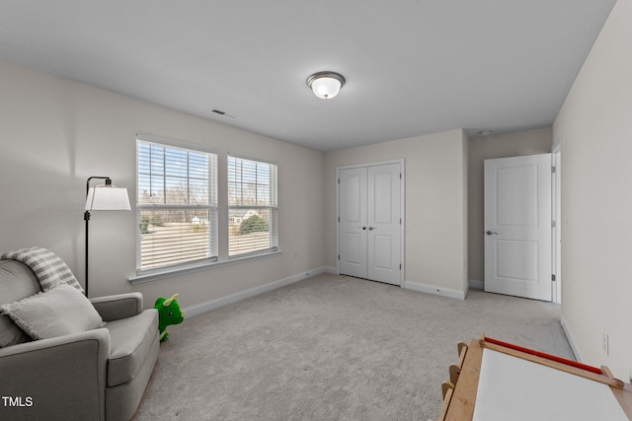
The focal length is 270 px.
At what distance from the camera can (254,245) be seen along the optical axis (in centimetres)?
418

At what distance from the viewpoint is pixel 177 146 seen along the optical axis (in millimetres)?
3205

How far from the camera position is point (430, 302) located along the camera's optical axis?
3797 mm

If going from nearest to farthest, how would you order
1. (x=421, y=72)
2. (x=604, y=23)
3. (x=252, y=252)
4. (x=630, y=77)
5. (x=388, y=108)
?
(x=630, y=77) < (x=604, y=23) < (x=421, y=72) < (x=388, y=108) < (x=252, y=252)

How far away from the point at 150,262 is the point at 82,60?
1990 millimetres

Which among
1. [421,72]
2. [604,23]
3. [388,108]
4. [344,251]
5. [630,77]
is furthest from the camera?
[344,251]

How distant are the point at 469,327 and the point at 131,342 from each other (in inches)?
125

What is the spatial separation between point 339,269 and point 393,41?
423cm

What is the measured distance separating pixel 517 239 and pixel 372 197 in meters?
2.26

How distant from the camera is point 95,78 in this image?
2.41 metres

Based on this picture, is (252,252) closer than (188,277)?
No

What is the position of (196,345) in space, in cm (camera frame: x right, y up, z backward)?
(-115, -129, -258)

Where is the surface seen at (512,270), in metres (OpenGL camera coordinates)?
(2.94, -0.90, -4.04)

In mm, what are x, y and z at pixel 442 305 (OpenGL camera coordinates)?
(1729, -1291, -3670)

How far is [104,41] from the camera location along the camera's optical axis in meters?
1.88

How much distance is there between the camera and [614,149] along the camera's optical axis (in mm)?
1582

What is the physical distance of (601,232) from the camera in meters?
1.77

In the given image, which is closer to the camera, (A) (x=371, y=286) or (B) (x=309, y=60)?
(B) (x=309, y=60)

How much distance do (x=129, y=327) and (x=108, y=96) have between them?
222cm

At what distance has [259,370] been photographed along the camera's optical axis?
7.20 feet

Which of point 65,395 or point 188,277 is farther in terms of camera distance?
point 188,277

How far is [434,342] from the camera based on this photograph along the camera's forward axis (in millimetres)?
2648

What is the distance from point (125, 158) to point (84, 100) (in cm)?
60
